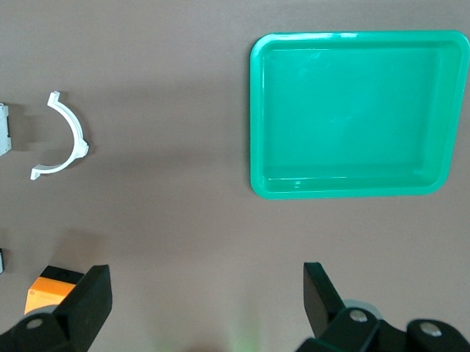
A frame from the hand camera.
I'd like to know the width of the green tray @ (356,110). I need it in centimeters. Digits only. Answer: 33.0
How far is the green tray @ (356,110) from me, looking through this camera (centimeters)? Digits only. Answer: 53.3
